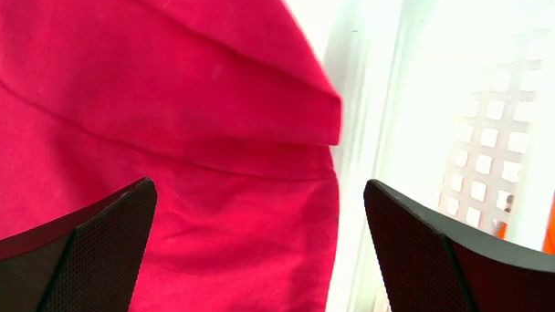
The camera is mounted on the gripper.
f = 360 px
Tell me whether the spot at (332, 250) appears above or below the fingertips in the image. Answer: Below.
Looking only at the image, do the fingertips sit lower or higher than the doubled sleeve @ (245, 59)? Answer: Lower.
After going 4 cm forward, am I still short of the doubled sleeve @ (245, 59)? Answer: Yep.
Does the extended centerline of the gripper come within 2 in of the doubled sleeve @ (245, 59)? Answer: Yep.
